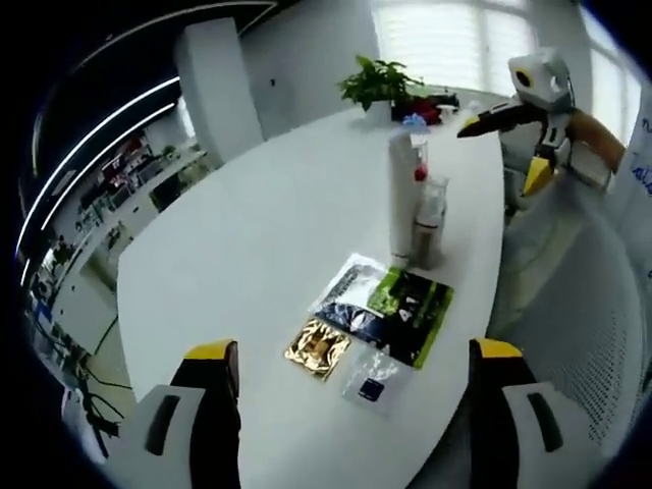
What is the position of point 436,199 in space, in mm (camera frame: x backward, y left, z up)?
(-216, -97, 57)

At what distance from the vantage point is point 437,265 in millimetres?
295

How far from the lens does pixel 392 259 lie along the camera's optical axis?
29.1cm

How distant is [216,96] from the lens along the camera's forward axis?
5.453 ft

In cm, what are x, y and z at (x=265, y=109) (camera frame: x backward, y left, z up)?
(-258.4, 123.4, 214.6)

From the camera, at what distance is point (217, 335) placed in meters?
0.262

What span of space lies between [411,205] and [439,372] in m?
0.187

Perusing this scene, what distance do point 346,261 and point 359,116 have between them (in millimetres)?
1220

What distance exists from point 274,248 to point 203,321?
18.5cm

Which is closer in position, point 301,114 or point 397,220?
point 397,220

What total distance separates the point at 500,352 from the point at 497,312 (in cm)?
21.8

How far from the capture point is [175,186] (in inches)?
82.03

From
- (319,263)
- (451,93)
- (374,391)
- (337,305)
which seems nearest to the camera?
(374,391)

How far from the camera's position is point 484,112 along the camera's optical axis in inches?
8.55

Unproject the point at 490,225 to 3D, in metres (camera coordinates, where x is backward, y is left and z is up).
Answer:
(-0.333, -0.265, 0.047)

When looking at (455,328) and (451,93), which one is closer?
(455,328)

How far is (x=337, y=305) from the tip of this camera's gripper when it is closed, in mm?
153

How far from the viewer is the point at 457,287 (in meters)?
0.262

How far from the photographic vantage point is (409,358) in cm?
21.1

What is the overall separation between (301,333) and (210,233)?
0.382 m

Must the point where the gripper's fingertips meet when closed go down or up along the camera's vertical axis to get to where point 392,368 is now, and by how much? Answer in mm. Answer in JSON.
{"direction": "down", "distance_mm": 77}

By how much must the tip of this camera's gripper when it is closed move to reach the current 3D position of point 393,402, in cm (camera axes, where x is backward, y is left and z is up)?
(-5.5, -5.1, -10.6)

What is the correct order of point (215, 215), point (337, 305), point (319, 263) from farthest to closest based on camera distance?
point (215, 215) > point (319, 263) > point (337, 305)

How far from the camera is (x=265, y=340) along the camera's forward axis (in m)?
0.252

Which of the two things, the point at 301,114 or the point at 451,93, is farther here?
the point at 301,114

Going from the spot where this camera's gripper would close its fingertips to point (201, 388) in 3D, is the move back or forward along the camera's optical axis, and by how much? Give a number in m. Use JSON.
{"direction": "back", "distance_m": 0.067}

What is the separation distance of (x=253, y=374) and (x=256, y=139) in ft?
9.885
